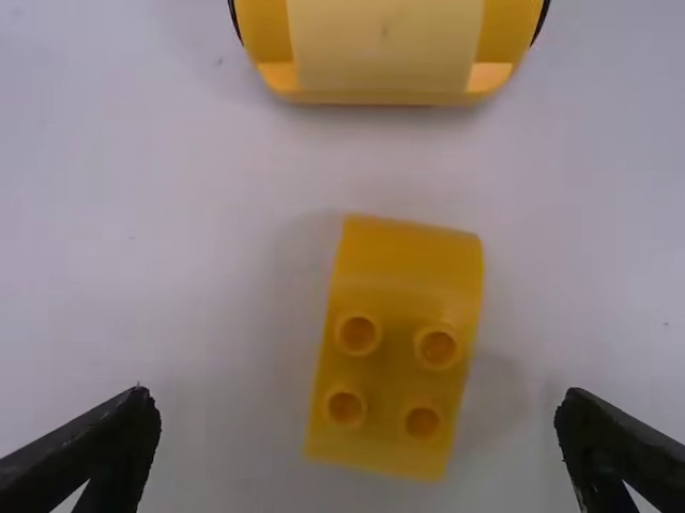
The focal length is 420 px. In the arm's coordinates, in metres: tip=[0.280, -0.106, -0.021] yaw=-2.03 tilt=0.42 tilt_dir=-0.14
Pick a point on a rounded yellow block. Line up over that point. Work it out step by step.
Rounded yellow block: pixel (383, 52)
Going straight down, the gripper lands at: (353, 412)
Offset right in the picture ≈ 0.008 m
Offset up in the picture ≈ 0.072 m
Picture right, in the arm's axes = (cos(yaw), sin(yaw)) = (cos(-2.03), sin(-2.03)) = (-0.443, -0.896)
Picture up, in the arm's axes = (-sin(yaw), cos(yaw)) = (0.896, -0.443)
Move = offset right × picture right + offset up × picture up = 0.008 × (-0.443, -0.896) + 0.072 × (0.896, -0.443) = (0.061, -0.039) m
Target = tip + move = (0.280, -0.106) + (0.061, -0.039) = (0.341, -0.145) m
Distance to move = √(0.061² + (-0.039)²) = 0.072 m
Already lined up (within 0.02 m)? 0.072 ≥ 0.02, so no
